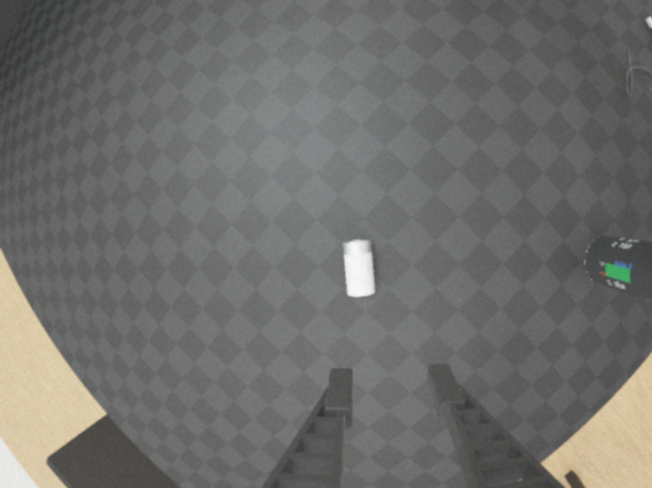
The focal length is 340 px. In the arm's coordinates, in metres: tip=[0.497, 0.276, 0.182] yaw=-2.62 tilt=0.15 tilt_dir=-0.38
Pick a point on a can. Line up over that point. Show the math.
Can: at (646, 270)
Going straight down, the gripper lands at: (391, 276)
Error right in the image ≈ 0.212 m
Error up in the image ≈ 0.018 m
Image right, in the arm's axes = (cos(yaw), sin(yaw)) = (cos(-2.62), sin(-2.62)) = (-0.867, -0.498)
Image up, in the arm's axes = (-sin(yaw), cos(yaw)) = (0.498, -0.867)
Move = error right * image right + error up * image up = 0.212 * (-0.867, -0.498) + 0.018 * (0.498, -0.867) = (-0.175, -0.121) m
New position = tip + move = (0.497, 0.276) + (-0.175, -0.121) = (0.322, 0.155) m
Distance to move = sqrt((-0.175)^2 + (-0.121)^2) = 0.213 m
Lined up already (within 0.02 m)? 0.213 >= 0.02, so no
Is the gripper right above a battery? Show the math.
Battery: at (358, 267)
Going straight down, the gripper lands at: (391, 276)
Error right in the image ≈ -0.028 m
Error up in the image ≈ 0.013 m
Image right, in the arm's axes = (cos(yaw), sin(yaw)) = (cos(-2.62), sin(-2.62)) = (-0.867, -0.498)
Image up, in the arm's axes = (-sin(yaw), cos(yaw)) = (0.498, -0.867)
Move = error right * image right + error up * image up = -0.028 * (-0.867, -0.498) + 0.013 * (0.498, -0.867) = (0.031, 0.003) m
New position = tip + move = (0.497, 0.276) + (0.031, 0.003) = (0.528, 0.279) m
Distance to move = sqrt(0.031^2 + 0.003^2) = 0.031 m
Lined up (within 0.02 m)? 0.031 >= 0.02, so no
